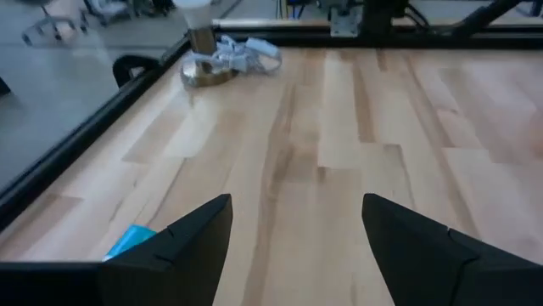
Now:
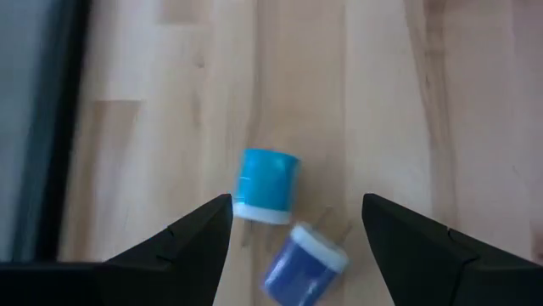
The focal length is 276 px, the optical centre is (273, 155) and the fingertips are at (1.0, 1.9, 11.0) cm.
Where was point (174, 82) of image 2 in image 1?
[112, 191]
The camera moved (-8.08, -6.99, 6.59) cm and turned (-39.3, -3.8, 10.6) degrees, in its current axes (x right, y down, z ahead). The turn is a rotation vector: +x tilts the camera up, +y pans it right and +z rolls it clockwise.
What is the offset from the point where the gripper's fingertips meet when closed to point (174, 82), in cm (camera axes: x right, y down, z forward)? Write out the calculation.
In image 1: (112, 191)
Lens distortion: small
Corrected for the turn = (112, 191) rotated by (39.3, 3.8, -10.6) degrees = (110, 21)
Shift in x = 110 - 174 = -64 px
Pixels from centre = 110 - 273 = -163 px
Depth = (focal length · move right - pixels from centre · move ahead) / shift = (276 · (-8.08) - (-163) · 6.59) / (-64) = (-2230.08 - (-1074.17)) / (-64) = -1155.91 / (-64) = 18.1 cm
Right of the camera = (x - centre x) · depth / focal length = (174 - 273) · 18.1 / 276 = -6.5 cm
Down from the camera = (y - centre y) · depth / focal length = (82 - 155) · 18.1 / 276 = -4.8 cm
Offset = (right, down, depth) - fingertips = (-6.5, -4.8, 18.1) - (1.0, 1.9, 11.0) = (-7.5, -6.7, 7.1) cm
Between the fingers? no
